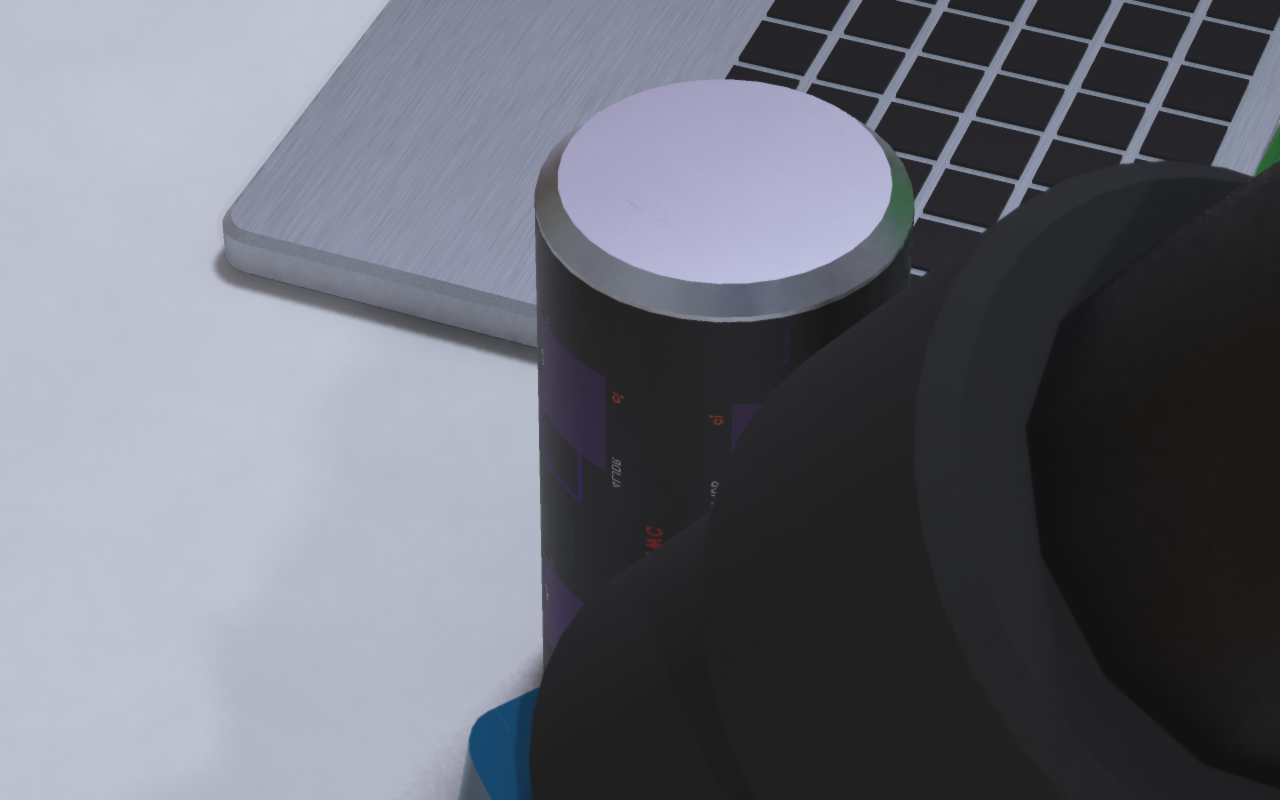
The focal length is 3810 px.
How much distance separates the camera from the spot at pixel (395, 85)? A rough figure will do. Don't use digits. eighty-seven centimetres
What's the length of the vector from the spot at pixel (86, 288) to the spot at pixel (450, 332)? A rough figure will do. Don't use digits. eight centimetres
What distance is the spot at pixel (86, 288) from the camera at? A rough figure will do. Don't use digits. eighty-three centimetres
